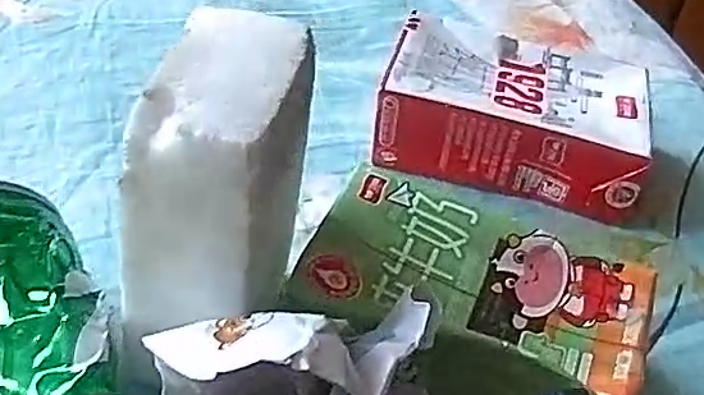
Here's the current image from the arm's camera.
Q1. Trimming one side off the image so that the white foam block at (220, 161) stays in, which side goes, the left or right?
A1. right

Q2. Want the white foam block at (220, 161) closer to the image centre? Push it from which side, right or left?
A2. left

